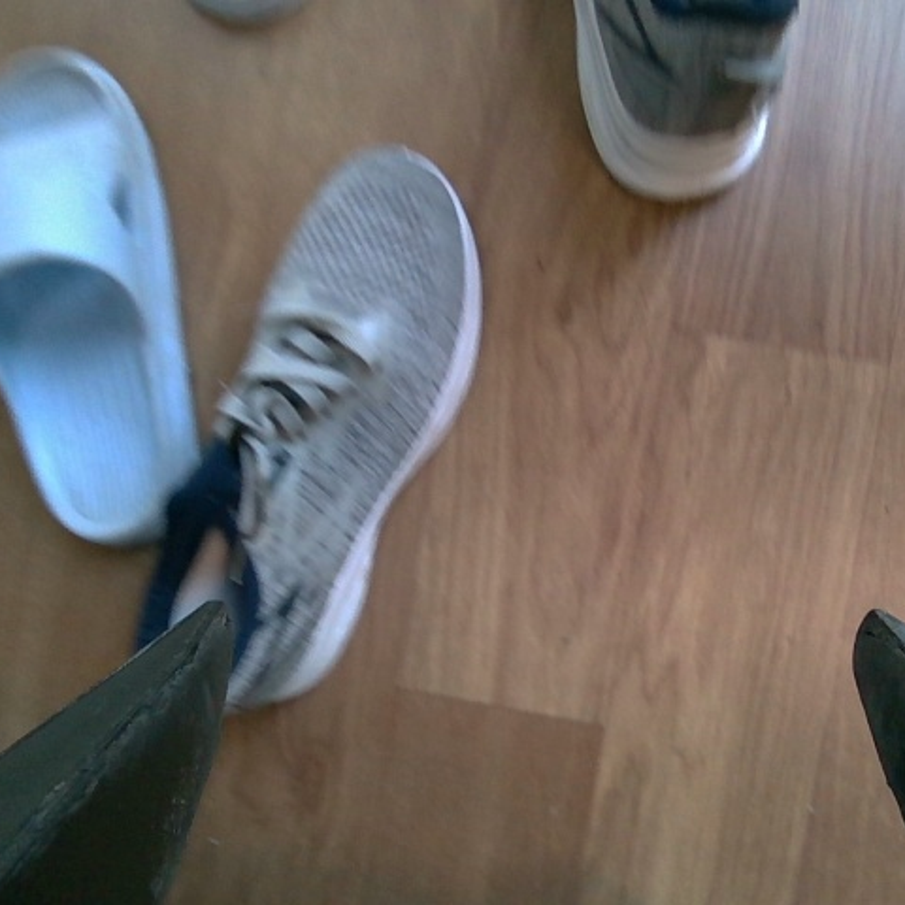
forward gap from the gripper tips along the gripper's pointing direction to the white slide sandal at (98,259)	26.2cm
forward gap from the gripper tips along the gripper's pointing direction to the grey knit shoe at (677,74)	23.1cm
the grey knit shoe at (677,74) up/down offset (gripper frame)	5.6cm up
